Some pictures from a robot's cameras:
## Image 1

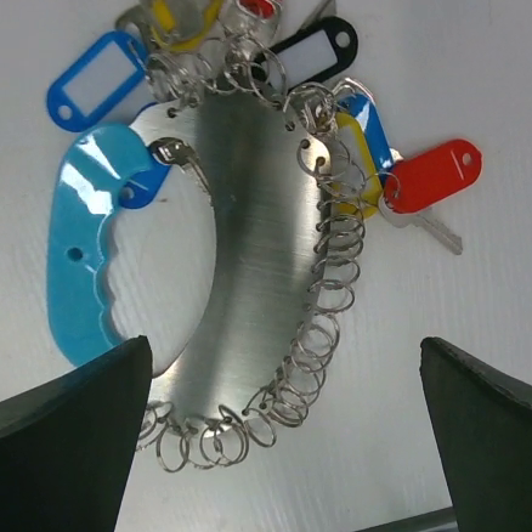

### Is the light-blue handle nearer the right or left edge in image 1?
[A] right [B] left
B

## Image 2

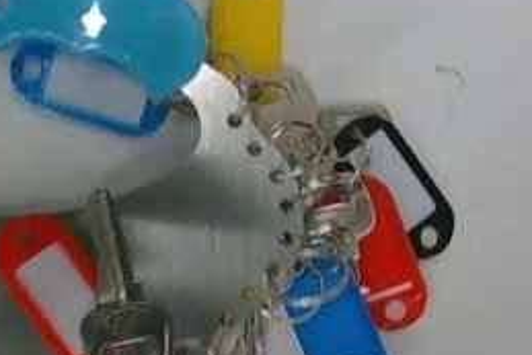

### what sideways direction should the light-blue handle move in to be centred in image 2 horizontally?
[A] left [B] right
B

